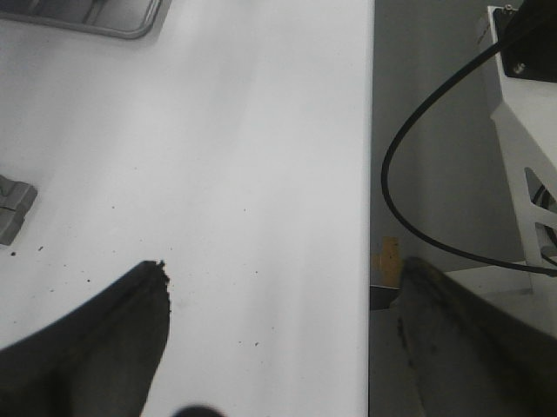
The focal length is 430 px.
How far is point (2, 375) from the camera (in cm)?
6.2
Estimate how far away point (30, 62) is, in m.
0.322
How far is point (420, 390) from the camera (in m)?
0.101
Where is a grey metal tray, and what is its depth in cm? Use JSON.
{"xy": [126, 19], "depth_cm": 35.0}
